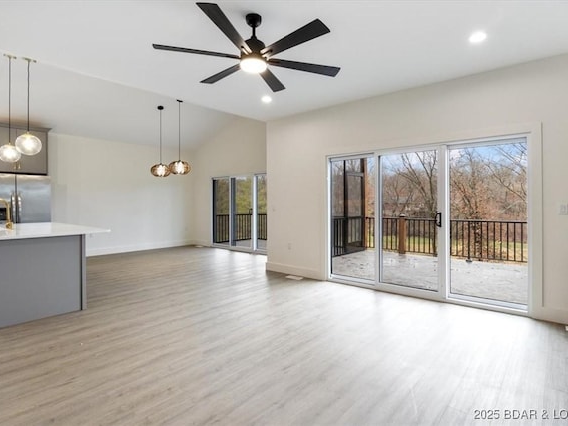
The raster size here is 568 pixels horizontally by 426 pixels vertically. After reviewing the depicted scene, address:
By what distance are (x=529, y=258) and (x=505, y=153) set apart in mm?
1283

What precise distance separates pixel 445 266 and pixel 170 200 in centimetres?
763

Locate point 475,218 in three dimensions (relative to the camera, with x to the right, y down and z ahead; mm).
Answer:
(2613, 82, 4214)

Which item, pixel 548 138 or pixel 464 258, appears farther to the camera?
pixel 464 258

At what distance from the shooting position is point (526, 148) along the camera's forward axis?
3.53 m

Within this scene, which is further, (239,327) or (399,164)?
(399,164)

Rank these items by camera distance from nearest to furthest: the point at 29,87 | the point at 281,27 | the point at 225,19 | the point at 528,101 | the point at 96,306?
the point at 225,19 < the point at 281,27 < the point at 528,101 < the point at 96,306 < the point at 29,87

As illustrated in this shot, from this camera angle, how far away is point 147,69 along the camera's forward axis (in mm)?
3827

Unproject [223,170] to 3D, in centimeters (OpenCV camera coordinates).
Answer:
(-168, -119, 890)

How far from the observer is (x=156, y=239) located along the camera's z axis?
9.07 m

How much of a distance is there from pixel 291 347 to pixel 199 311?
4.75 ft

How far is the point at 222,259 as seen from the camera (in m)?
7.25

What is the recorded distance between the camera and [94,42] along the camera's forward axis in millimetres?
3204

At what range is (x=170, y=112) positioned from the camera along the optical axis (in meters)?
7.57

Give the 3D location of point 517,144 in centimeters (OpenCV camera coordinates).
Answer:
(276, -81, 363)

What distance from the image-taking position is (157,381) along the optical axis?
232 centimetres

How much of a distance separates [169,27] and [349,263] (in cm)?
433

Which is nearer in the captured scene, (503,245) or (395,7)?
(395,7)

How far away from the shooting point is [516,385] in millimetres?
2169

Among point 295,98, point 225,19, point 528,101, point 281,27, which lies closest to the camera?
point 225,19

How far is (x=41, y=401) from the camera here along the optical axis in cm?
211

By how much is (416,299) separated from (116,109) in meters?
6.96

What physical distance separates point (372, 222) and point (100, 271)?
5060 mm
